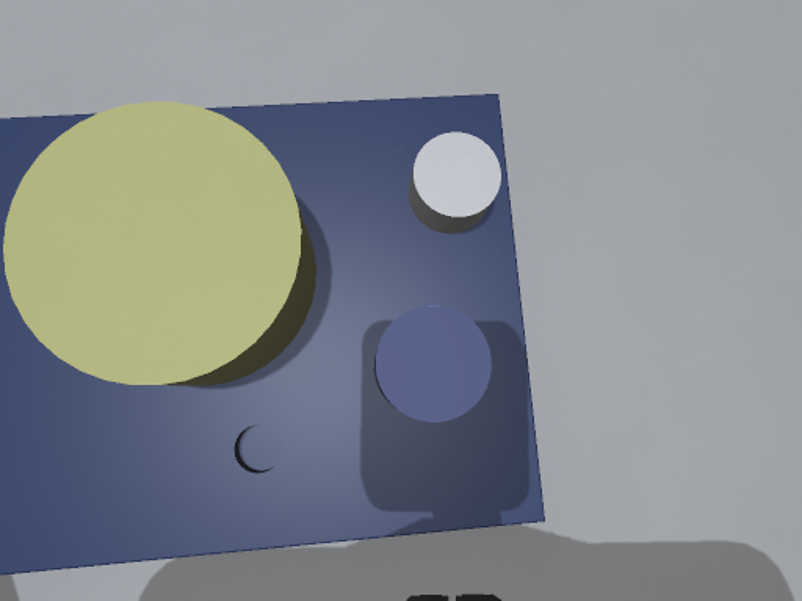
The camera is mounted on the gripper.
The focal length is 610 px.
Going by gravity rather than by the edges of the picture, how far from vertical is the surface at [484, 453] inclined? 90°
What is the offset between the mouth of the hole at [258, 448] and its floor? 0.5 centimeters
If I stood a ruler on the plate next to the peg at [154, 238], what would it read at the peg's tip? 3.5 centimeters
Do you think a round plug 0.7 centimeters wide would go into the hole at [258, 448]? yes
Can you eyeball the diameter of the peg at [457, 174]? 2.0 centimeters
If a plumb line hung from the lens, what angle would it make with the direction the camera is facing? 9°
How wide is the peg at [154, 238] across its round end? 5.3 centimeters
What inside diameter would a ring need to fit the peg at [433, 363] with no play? 2.3 centimeters
